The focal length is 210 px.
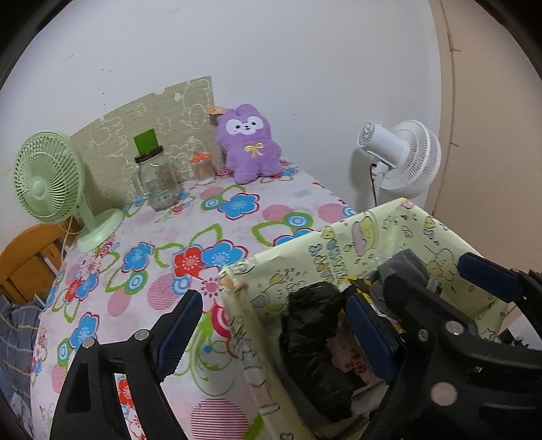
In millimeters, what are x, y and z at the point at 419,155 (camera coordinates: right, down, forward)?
(424, -234, 461)

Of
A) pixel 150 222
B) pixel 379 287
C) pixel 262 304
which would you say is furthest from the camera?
pixel 150 222

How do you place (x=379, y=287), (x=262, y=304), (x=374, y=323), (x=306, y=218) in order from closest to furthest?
(x=374, y=323), (x=379, y=287), (x=262, y=304), (x=306, y=218)

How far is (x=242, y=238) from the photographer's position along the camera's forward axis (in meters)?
0.318

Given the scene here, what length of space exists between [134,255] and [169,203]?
0.155m

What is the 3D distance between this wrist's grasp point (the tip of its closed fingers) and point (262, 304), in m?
0.032

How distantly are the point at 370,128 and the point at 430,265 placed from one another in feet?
1.672

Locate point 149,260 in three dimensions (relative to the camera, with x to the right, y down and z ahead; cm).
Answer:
(-20.8, 4.0, 30.6)

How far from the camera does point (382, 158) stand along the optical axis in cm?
54.8

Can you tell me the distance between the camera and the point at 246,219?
35.5 centimetres

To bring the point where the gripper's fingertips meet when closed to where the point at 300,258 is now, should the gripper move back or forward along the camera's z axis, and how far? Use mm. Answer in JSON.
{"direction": "forward", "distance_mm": 22}

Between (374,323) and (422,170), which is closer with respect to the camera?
(374,323)

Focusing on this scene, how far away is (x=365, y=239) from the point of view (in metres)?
0.173

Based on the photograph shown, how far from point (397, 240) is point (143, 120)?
60.5cm

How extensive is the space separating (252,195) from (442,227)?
347 mm

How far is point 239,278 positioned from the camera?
5.40 inches

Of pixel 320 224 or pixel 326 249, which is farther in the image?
pixel 320 224

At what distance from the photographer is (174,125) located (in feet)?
1.476

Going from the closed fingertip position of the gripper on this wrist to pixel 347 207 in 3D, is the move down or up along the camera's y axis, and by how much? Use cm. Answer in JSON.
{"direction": "up", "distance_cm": 8.6}

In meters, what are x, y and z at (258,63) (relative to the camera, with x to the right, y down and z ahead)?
(-0.040, -0.469, 0.420)

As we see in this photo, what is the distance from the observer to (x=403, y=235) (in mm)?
185

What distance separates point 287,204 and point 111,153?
0.504 meters

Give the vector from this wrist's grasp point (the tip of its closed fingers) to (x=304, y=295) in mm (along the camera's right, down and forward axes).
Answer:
(22, 6, 8)

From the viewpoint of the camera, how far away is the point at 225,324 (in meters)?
0.210

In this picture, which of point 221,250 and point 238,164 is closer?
point 221,250

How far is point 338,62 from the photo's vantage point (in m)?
0.468

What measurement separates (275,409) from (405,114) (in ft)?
3.330
